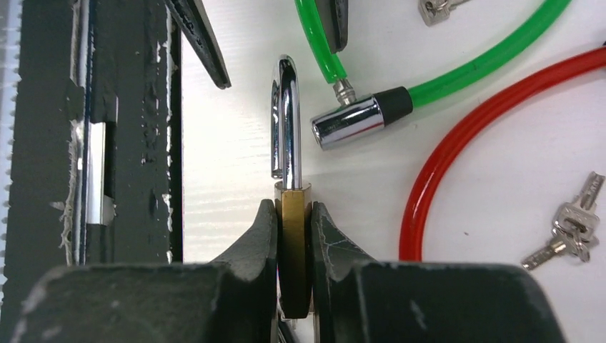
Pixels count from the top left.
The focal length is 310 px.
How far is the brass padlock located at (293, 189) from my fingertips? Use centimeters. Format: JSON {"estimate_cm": 2.8}
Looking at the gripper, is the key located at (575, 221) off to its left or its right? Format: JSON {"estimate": "right"}
